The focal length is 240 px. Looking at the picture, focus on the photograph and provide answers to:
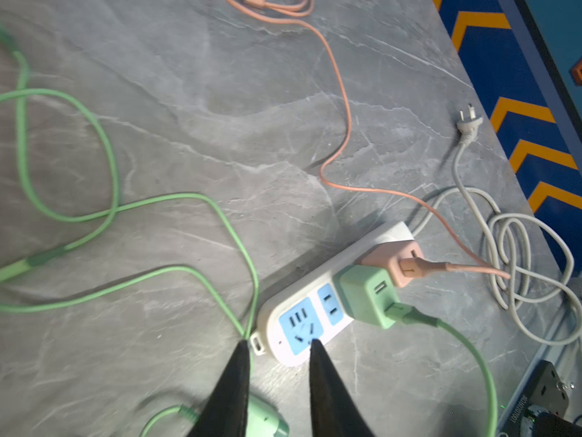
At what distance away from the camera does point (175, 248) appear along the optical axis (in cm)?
20.7

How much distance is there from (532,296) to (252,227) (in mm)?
470

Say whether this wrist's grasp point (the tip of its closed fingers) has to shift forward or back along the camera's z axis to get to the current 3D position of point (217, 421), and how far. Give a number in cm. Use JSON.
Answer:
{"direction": "back", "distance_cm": 3.5}

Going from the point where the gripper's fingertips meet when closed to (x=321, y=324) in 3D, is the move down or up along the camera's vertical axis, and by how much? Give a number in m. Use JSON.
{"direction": "down", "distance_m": 0.039}

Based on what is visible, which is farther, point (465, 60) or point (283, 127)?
point (465, 60)

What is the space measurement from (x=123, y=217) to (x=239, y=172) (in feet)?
0.348

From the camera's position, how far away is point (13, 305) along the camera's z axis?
0.525 ft

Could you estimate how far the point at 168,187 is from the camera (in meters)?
0.212

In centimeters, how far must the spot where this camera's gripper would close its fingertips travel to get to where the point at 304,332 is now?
12.6

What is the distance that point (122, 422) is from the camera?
0.580ft

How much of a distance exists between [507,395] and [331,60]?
48.3 cm

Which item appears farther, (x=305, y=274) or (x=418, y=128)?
(x=418, y=128)

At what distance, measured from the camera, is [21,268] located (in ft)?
0.509

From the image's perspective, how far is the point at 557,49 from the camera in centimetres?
39.5

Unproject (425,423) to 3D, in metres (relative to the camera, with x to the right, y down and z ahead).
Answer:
(0.152, 0.217, 0.288)

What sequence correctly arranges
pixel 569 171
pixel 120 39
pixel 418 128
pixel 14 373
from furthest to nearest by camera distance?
pixel 569 171 → pixel 418 128 → pixel 120 39 → pixel 14 373

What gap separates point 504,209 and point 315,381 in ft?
1.581

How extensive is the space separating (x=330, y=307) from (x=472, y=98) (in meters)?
0.433

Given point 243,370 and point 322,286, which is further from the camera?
point 322,286

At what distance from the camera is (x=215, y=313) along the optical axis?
0.213m

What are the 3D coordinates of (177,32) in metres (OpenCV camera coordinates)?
(-0.113, -0.173, 0.235)

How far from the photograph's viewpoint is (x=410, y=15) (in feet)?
1.294

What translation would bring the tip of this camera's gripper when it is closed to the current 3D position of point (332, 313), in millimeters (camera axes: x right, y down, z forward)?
(41, 32, 132)

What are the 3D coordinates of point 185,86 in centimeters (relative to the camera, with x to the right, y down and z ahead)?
(-10.3, -12.0, 23.1)

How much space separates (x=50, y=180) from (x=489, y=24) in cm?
66.2

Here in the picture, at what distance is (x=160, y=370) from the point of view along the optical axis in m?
0.191

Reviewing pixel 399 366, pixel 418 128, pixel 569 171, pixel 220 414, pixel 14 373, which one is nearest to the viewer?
pixel 220 414
